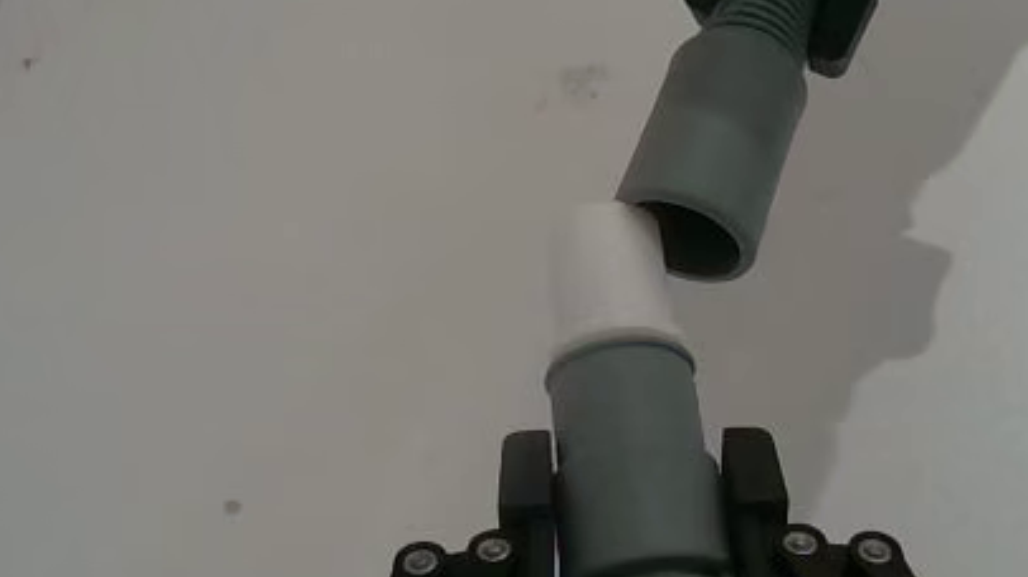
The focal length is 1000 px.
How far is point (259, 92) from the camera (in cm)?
33.3
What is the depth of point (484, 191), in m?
0.29
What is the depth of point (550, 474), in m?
0.15
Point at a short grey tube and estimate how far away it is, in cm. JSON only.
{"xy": [705, 165], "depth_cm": 16.5}
